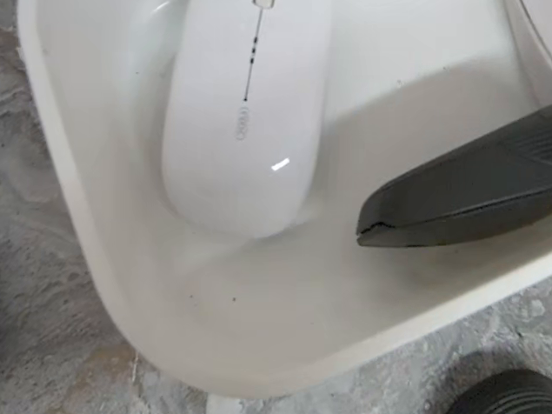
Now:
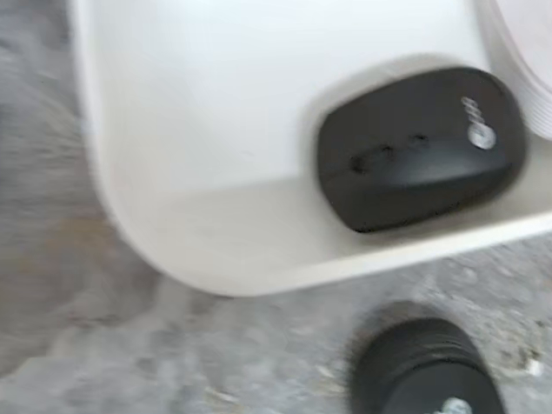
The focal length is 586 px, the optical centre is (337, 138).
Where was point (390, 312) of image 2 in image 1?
[460, 369]
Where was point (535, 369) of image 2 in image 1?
out of view
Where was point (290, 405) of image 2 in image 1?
out of view
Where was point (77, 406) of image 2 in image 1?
out of view
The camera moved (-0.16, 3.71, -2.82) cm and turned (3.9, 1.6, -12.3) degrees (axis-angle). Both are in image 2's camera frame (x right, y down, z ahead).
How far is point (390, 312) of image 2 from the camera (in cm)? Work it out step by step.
Same point in image 1: (460, 369)
Lens distortion: small, but non-square pixels can throw off triangulation
Depth ≈ 25.1 cm
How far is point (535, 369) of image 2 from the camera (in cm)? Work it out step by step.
Same point in image 1: out of view, so can't triangulate
Depth ≈ 25.7 cm
